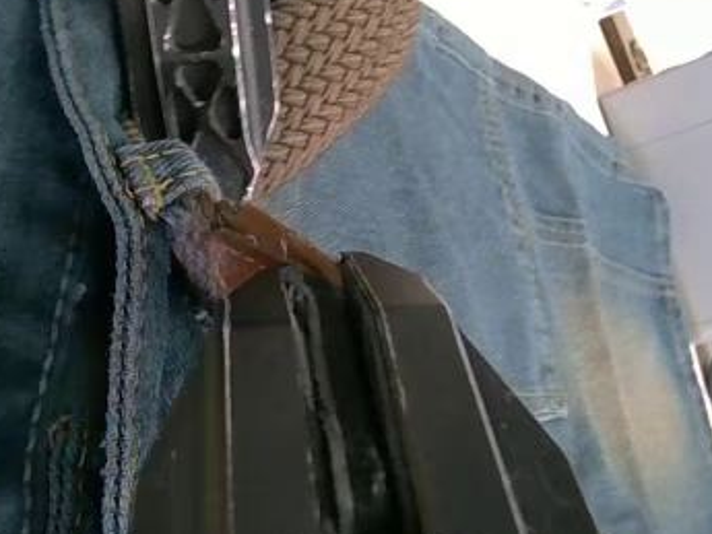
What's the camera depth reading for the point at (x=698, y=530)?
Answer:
421 mm.
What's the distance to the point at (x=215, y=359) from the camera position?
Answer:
69 mm.
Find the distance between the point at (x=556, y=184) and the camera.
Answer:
398 mm.
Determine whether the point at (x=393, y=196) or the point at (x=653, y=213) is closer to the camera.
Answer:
The point at (x=393, y=196).
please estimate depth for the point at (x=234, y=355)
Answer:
69 mm.
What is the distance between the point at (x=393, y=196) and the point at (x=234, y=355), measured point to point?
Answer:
197 mm.
